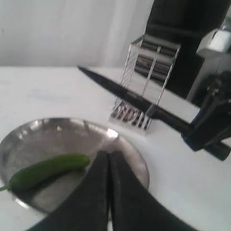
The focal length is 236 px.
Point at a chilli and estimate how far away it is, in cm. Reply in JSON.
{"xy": [46, 170], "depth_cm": 36.1}
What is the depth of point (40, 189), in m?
0.345
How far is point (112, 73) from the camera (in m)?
0.970
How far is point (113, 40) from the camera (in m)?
1.095
